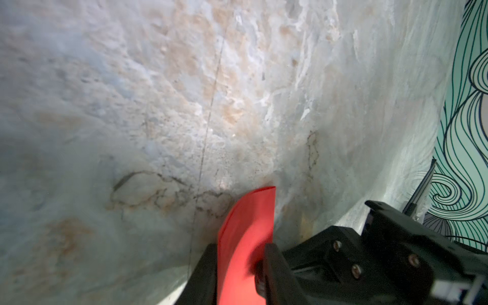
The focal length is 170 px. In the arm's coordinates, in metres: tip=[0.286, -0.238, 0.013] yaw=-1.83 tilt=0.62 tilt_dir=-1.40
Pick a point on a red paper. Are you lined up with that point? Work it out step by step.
Red paper: at (246, 230)
Where the gripper would land if it went straight down: (239, 250)
Offset right in the image ≈ 0.006 m
Offset up in the image ≈ 0.010 m
Image right, in the arm's axes = (cos(yaw), sin(yaw)) = (cos(-1.83), sin(-1.83)) = (-0.256, -0.967)
Image up, in the arm's axes = (-sin(yaw), cos(yaw)) = (0.967, -0.256)
Move = offset right × image right + offset up × image up = 0.006 × (-0.256, -0.967) + 0.010 × (0.967, -0.256) = (0.008, -0.008) m
Target = tip + move = (0.286, -0.238) + (0.008, -0.008) = (0.294, -0.246) m
Distance to move = √(0.008² + (-0.008)²) = 0.011 m
Lined up (within 0.02 m)? 0.011 < 0.02, so yes
